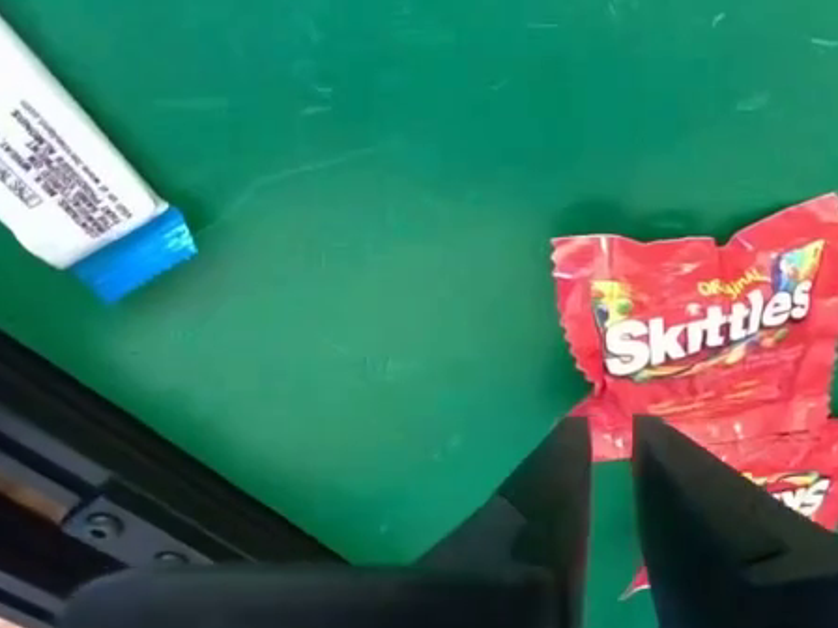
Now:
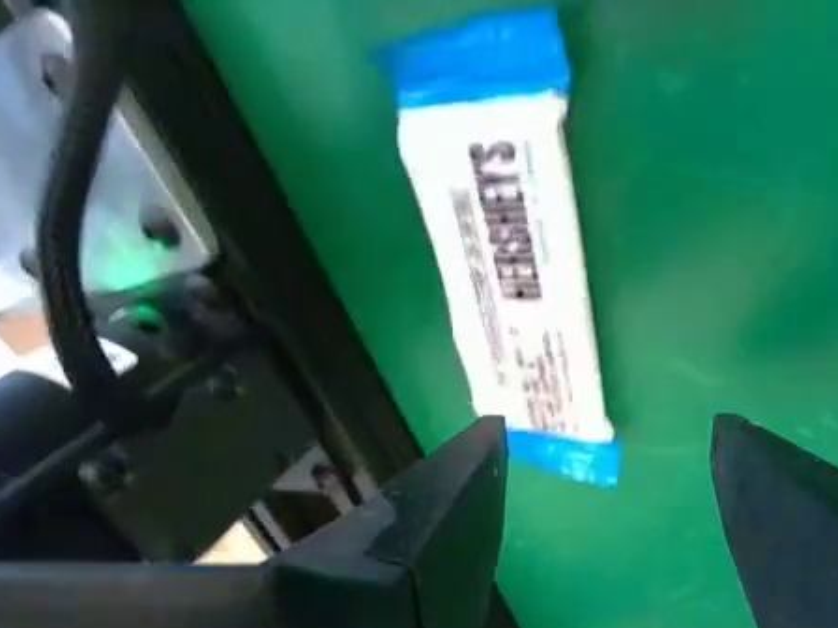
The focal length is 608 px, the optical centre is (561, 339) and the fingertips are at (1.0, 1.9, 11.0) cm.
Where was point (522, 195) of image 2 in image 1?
out of view
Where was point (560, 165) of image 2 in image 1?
out of view
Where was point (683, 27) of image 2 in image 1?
out of view
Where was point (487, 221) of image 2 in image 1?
out of view
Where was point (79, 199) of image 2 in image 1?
out of view
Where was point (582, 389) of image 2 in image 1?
[95, 159]
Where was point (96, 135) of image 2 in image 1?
out of view
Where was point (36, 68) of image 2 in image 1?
out of view
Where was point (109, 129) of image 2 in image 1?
out of view
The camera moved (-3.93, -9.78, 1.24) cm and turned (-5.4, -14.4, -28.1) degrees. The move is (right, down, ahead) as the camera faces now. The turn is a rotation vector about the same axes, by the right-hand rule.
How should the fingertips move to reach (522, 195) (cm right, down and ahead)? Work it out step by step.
Same point in image 1: out of view, so can't triangulate
Depth ~ 11.0 cm
Right of the camera = (x - centre x) * depth / focal length = (522 - 561) * 11.0 / 608 = -0.7 cm
Down from the camera = (y - centre y) * depth / focal length = (195 - 339) * 11.0 / 608 = -2.6 cm
From the fingertips = (right, down, depth) - fingertips = (-0.7, -2.6, 11.0) - (1.0, 1.9, 11.0) = (-1.7, -4.5, 0.0) cm
Would the fingertips close on that exact spot? no
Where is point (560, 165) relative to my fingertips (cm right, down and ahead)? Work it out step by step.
Same point in image 1: out of view, so can't triangulate
Depth ~ 10.6 cm
Right of the camera = (x - centre x) * depth / focal length = (560 - 561) * 10.6 / 608 = 0.0 cm
Down from the camera = (y - centre y) * depth / focal length = (165 - 339) * 10.6 / 608 = -3.0 cm
From the fingertips = (right, down, depth) - fingertips = (0.0, -3.0, 10.6) - (1.0, 1.9, 11.0) = (-1.0, -4.9, -0.4) cm
Would the fingertips close on that exact spot? no
